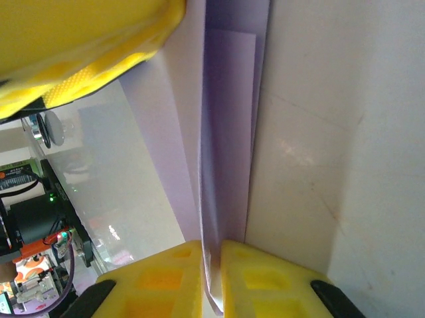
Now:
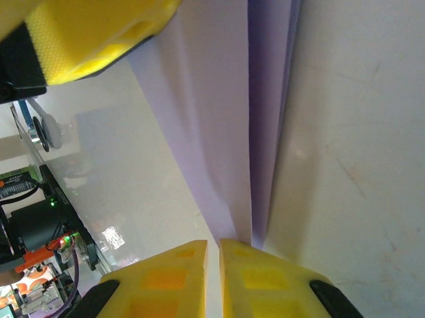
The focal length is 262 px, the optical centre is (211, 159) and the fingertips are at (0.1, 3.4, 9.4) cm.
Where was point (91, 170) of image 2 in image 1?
[91, 167]
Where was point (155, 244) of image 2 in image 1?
[150, 244]
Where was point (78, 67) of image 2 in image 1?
[76, 90]
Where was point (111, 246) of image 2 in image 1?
[107, 244]
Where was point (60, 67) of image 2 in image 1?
[58, 93]
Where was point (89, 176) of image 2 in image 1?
[89, 173]
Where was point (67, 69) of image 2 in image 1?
[65, 93]
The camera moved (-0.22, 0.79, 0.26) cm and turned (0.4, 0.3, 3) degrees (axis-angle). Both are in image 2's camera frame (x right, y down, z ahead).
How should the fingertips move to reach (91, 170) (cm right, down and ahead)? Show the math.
Match in image 1: (91, 167)
Lens distortion: small
Without the rotation = (91, 167) rotated by (-0.4, -0.3, -3) degrees = (90, 175)
Disparity in y = 175 − 170 = 5 px, too small to triangulate
Depth ≈ 22.4 cm
Right of the camera = (x − centre x) × depth ÷ focal length = (91 − 211) × 22.4 ÷ 262 = -10.3 cm
Down from the camera = (y − centre y) × depth ÷ focal length = (170 − 159) × 22.4 ÷ 262 = 0.9 cm
Offset = (right, down, depth) − fingertips = (-10.3, 0.9, 22.4) − (0.1, 3.4, 9.4) = (-10.4, -2.5, 13.0) cm
If I closed now, would that point be between the fingertips? no
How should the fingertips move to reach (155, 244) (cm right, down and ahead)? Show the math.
Match in image 1: (150, 244)
Lens distortion: too large to triangulate
Depth ≈ 16.4 cm
Right of the camera = (x − centre x) × depth ÷ focal length = (155 − 211) × 16.4 ÷ 262 = -3.5 cm
Down from the camera = (y − centre y) × depth ÷ focal length = (244 − 159) × 16.4 ÷ 262 = 5.3 cm
Offset = (right, down, depth) − fingertips = (-3.5, 5.3, 16.4) − (0.1, 3.4, 9.4) = (-3.6, 1.9, 7.0) cm
If I closed now, would that point be between the fingertips? no
